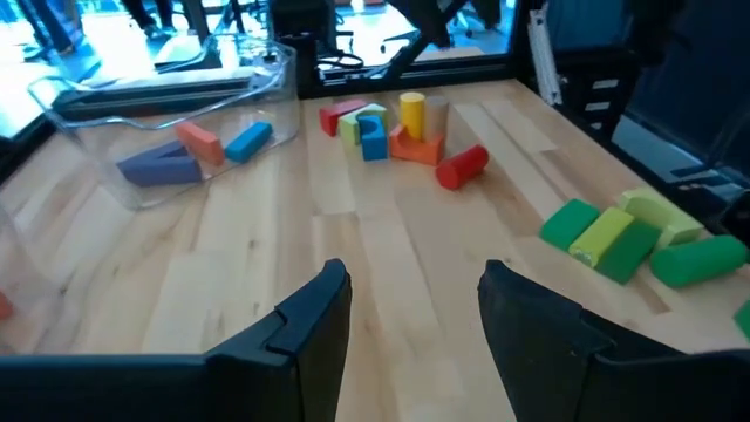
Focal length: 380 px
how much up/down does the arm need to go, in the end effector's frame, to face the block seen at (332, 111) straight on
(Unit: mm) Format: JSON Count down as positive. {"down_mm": -12}
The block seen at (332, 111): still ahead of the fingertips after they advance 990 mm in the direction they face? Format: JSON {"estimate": false}
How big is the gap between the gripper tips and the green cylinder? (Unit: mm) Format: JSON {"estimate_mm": 295}
